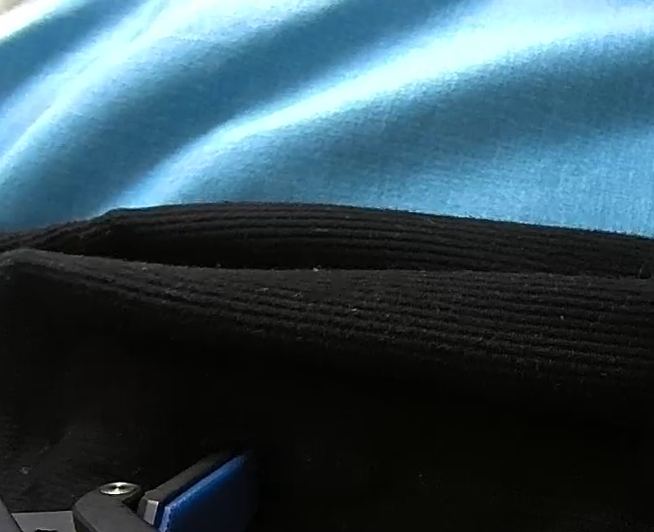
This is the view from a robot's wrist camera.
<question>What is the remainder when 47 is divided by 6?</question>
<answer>The remainder is 5.</answer>
<question>Work out how far point (604, 52) is from the camera's viewpoint. Use mm.</question>
<answer>Along the camera's viewing axis, point (604, 52) is 182 mm out.</answer>
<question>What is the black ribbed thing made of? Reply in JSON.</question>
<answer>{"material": "fabric"}</answer>
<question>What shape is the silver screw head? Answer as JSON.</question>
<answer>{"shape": "round"}</answer>
<question>What's the straight distance from point (346, 337) over to point (590, 379) (mm)?</question>
<answer>Straight-line distance, point (346, 337) to point (590, 379): 46 mm.</answer>
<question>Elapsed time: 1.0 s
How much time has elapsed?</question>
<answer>1.0 s</answer>
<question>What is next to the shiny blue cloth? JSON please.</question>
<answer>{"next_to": "black ribbed fabric"}</answer>
